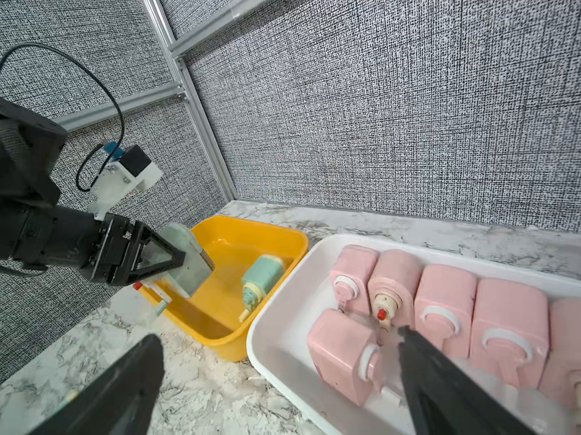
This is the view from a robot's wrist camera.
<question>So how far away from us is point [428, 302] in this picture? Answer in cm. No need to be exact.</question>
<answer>29</answer>
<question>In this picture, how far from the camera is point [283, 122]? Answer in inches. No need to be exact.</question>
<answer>27</answer>
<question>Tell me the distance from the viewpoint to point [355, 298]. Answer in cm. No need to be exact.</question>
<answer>37</answer>
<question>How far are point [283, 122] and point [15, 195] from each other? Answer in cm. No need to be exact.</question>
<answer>58</answer>
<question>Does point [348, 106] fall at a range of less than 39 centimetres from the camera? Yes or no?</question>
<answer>No.</answer>
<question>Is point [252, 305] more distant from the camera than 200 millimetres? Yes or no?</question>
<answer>Yes.</answer>
